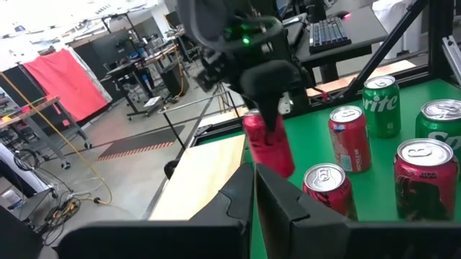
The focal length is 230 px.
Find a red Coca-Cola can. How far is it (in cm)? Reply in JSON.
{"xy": [348, 121], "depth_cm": 40.4}
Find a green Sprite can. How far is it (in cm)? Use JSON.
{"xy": [382, 93], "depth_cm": 45.5}
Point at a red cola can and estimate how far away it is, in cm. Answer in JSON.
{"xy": [269, 146], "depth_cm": 36.7}
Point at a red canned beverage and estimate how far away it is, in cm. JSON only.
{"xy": [327, 185], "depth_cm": 30.3}
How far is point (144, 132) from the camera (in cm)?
368.0
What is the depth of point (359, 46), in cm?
87.7
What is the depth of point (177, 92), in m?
4.585
